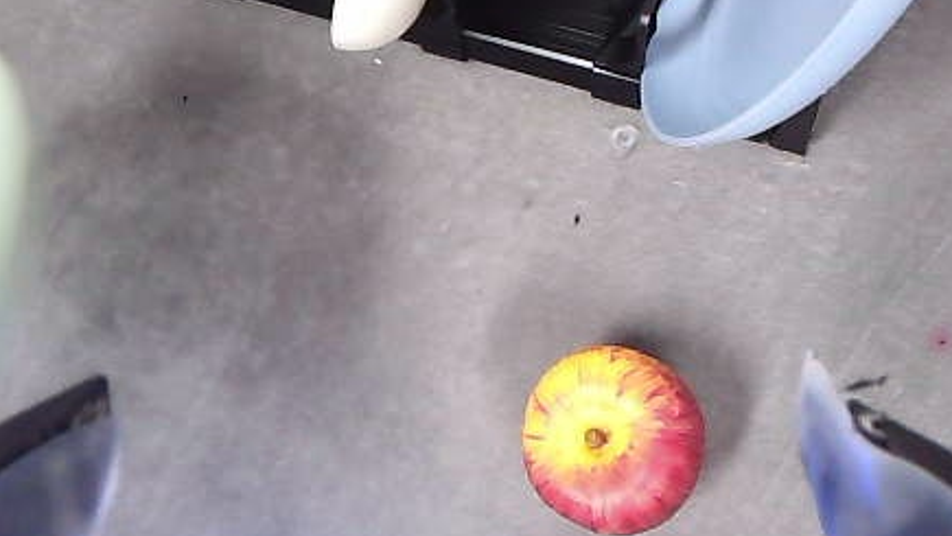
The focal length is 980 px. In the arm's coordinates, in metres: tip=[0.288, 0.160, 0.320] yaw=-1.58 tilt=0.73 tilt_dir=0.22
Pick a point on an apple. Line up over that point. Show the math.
Apple: pixel (616, 440)
Going straight down, the gripper lands at: (605, 512)
Offset right in the picture ≈ 0.009 m
Offset up in the picture ≈ 0.022 m
Picture right, in the arm's axes = (cos(yaw), sin(yaw)) = (cos(-1.58), sin(-1.58)) = (-0.009, -1.000)
Picture up, in the arm's axes = (-sin(yaw), cos(yaw)) = (1.000, -0.009)
Move = offset right × picture right + offset up × picture up = 0.009 × (-0.009, -1.000) + 0.022 × (1.000, -0.009) = (0.022, -0.009) m
New position = tip + move = (0.288, 0.160) + (0.022, -0.009) = (0.310, 0.151) m
Length of the move = √(0.022² + (-0.009)²) = 0.024 m
Lined up before the move (within 0.02 m)? 0.024 ≥ 0.02, so no
